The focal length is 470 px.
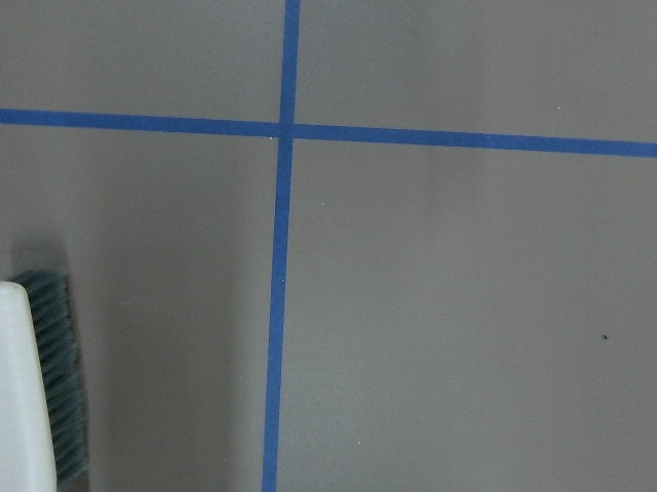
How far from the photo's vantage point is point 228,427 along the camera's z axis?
1.089ft

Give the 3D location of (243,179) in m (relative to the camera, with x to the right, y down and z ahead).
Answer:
(-0.058, -0.044, 0.322)

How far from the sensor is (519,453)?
33.6cm

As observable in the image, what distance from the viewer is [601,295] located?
13.03 inches

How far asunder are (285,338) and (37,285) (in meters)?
0.167

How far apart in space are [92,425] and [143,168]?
0.183 metres

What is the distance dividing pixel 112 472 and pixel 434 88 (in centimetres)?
34.7

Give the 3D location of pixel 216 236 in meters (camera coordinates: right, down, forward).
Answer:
(-0.078, -0.006, 0.324)

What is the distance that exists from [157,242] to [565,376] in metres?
0.299

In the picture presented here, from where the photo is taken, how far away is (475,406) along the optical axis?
334 mm

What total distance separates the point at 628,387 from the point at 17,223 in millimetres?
439

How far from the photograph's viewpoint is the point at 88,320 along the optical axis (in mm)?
326

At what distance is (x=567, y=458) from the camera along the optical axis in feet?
1.106

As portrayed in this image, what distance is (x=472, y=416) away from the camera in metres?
0.334

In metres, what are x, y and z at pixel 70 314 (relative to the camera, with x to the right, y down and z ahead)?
(-0.178, 0.048, 0.326)

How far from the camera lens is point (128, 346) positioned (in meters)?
0.328

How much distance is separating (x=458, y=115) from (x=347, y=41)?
9.0 cm

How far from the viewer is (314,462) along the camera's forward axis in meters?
0.334
